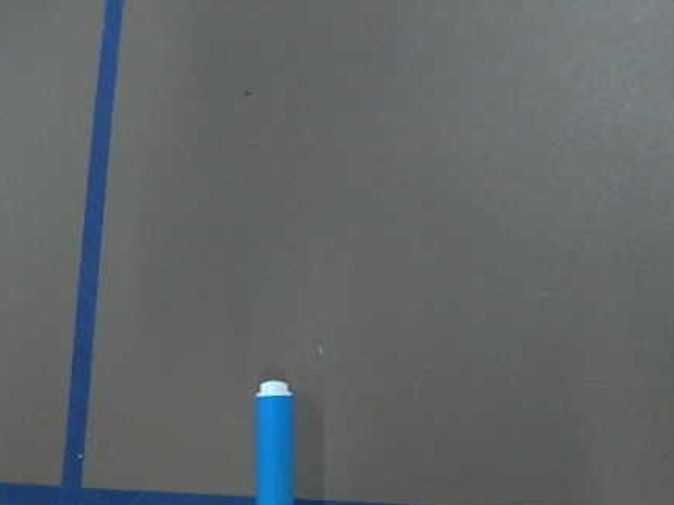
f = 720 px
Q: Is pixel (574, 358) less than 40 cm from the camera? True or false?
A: true
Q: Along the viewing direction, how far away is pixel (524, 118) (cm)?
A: The camera is 30.9 cm from pixel (524, 118).
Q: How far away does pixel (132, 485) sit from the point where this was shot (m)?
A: About 0.311 m.
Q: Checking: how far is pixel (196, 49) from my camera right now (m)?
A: 0.354 m or so.
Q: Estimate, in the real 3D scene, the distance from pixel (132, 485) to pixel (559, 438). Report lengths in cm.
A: Just about 18.1 cm.
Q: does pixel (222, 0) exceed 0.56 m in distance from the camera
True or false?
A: false
